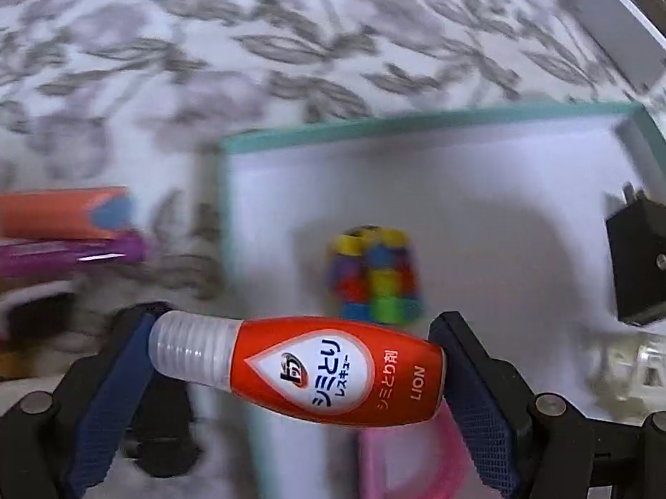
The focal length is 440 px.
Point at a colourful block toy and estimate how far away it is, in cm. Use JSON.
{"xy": [370, 261], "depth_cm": 17.0}
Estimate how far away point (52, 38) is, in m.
0.265
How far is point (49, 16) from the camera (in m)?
0.295
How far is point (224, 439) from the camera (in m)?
0.169
